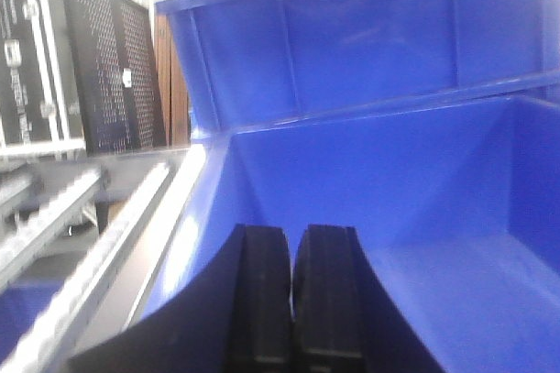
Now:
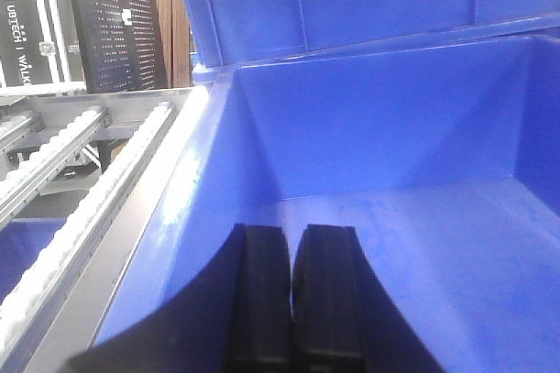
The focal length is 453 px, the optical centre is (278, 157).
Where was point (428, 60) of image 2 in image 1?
[416, 121]
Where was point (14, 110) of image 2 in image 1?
[14, 175]
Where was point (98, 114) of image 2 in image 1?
[97, 176]
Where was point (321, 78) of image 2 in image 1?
[314, 140]
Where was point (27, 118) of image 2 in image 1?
[27, 183]
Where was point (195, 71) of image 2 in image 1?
[193, 136]
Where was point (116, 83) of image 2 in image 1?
[116, 143]
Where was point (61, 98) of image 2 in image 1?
[61, 162]
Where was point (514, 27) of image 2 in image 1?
[496, 89]
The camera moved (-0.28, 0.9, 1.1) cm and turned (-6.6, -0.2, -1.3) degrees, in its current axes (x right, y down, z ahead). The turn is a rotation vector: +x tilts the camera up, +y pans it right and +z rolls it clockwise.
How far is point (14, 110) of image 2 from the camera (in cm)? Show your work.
In image 1: (14, 175)
Lens distortion: small
Without the rotation = (14, 175) rotated by (6.6, 0.2, 1.3) degrees = (16, 117)
Disparity in y = 117 − 110 = 7 px, too small to triangulate
Depth ≈ 102.4 cm
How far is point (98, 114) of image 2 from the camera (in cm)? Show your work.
In image 1: (97, 176)
Lens distortion: small
Without the rotation = (97, 176) rotated by (6.6, 0.2, 1.3) degrees = (99, 120)
Disparity in y = 120 − 114 = 6 px, too small to triangulate
Depth ≈ 99.1 cm
